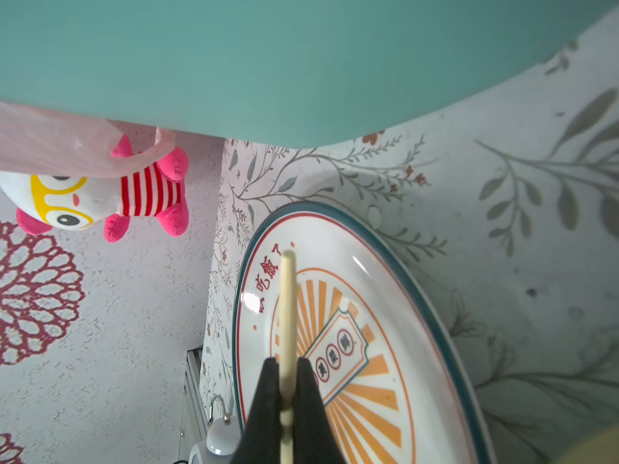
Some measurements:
> Looking at this photo, what's the depth of the plate at (x=381, y=261)?
0.117 m
> Of the spot at pixel (x=55, y=393) and the spot at pixel (x=490, y=273), is the latter farther from the camera? Return a boolean.
False
> Judge whether the spot at pixel (x=285, y=367) lies more than 0.19 m away from the camera. Return a boolean.
False
> Checking: how far is the plate at (x=381, y=261) from the spot at pixel (x=534, y=398)?
0.059 m
> How far back from the lens is the spot at pixel (x=534, y=398)?
0.085 m
